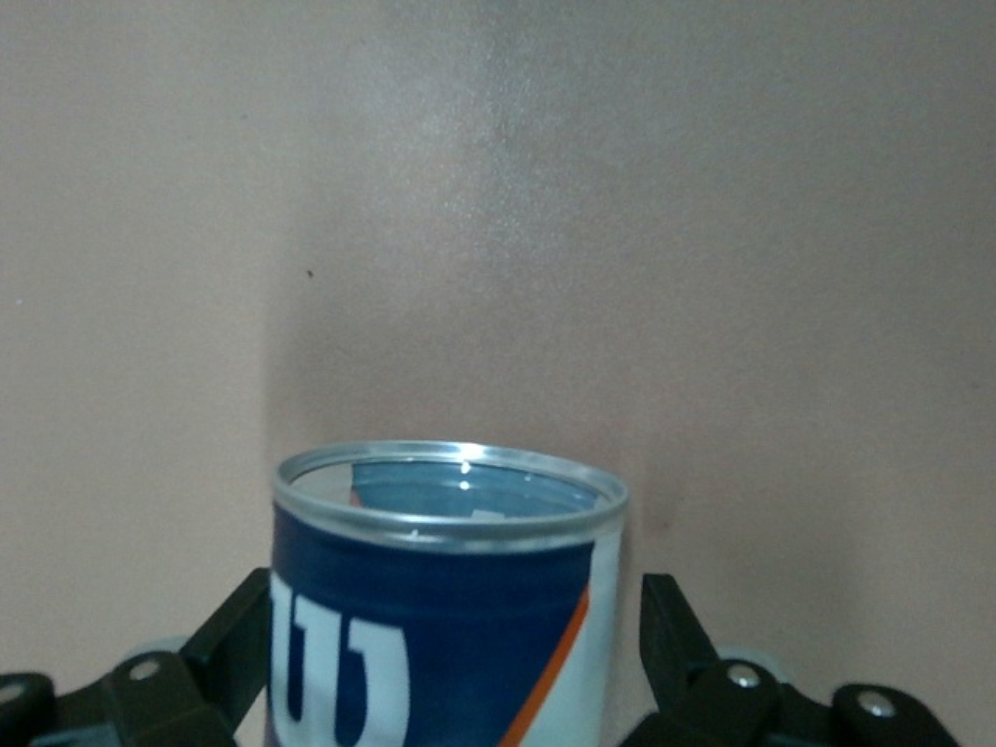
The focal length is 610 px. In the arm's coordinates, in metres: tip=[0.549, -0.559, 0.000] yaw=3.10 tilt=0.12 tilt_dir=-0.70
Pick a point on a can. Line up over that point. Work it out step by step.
Can: pixel (444, 576)
Where the gripper would land: (465, 607)
Error right in the picture ≈ 0.008 m (as if seen from straight overhead; perspective puts the point's pixel left of the landing spot)
Error up in the picture ≈ 0.030 m
Picture right, in the arm's axes = (cos(yaw), sin(yaw)) = (cos(3.10), sin(3.10)) = (-0.999, 0.042)
Picture up, in the arm's axes = (-sin(yaw), cos(yaw)) = (-0.042, -0.999)
Move = error right · picture right + error up · picture up = 0.008 · (-0.999, 0.042) + 0.030 · (-0.042, -0.999) = (-0.009, -0.030) m
Target = tip + move = (0.549, -0.559) + (-0.009, -0.030) = (0.540, -0.589) m
Distance to move = √((-0.009)² + (-0.030)²) = 0.031 m
Lined up already (within 0.02 m)? 0.031 ≥ 0.02, so no
